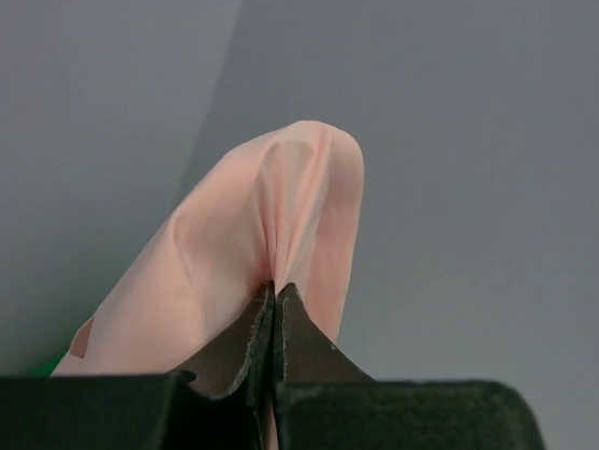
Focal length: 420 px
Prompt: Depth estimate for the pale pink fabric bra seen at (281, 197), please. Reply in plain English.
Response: Relative to the camera, the pale pink fabric bra seen at (281, 197) sits at a depth of 15.7 centimetres.

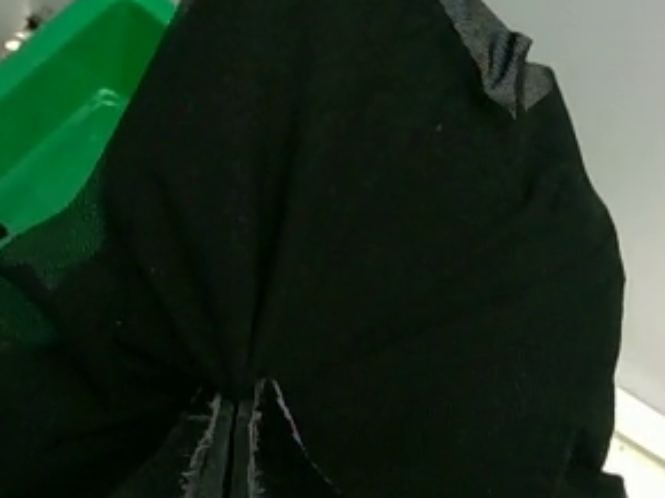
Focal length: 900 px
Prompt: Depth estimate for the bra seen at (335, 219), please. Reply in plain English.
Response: Relative to the camera, the bra seen at (335, 219) sits at a depth of 14.1 centimetres.

